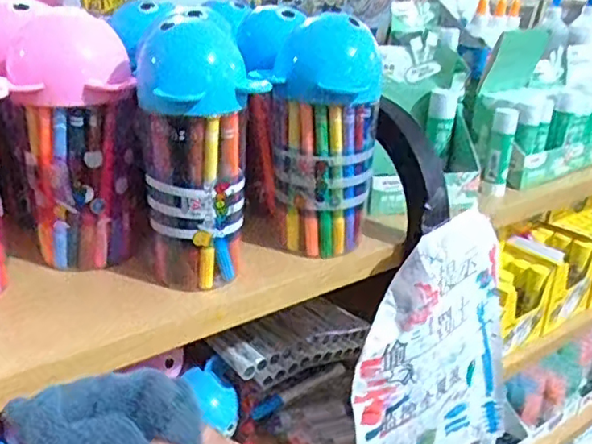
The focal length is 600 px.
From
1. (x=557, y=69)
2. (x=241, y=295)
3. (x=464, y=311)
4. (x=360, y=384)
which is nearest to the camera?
(x=241, y=295)

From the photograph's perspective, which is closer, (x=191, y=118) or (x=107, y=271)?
(x=191, y=118)

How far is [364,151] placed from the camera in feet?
1.655

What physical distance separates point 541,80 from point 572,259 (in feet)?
0.878

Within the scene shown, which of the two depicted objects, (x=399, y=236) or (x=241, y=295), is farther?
(x=399, y=236)

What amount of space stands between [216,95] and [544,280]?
578 mm

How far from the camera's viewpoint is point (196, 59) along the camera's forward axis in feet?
1.386

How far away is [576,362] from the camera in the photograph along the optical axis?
1.086 metres

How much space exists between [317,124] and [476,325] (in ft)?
0.967

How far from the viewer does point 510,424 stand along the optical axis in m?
0.965

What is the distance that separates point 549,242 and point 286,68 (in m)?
0.576

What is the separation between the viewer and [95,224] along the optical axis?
0.480 meters

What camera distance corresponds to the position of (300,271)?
51.1 centimetres

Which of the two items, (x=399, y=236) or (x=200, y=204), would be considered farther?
(x=399, y=236)

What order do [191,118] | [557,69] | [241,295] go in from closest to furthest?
[191,118]
[241,295]
[557,69]

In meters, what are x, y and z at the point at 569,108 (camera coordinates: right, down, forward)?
(0.351, -0.146, 0.771)

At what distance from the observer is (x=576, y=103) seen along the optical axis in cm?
77.0

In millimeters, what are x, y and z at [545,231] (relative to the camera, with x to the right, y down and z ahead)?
(374, 14, 902)

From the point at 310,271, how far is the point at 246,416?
22.0cm

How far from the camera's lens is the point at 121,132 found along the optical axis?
473 millimetres

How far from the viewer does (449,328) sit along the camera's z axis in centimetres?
59.4

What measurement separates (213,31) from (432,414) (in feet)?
1.433

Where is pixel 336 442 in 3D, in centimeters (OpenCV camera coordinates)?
(4.3, 23.4, 64.3)
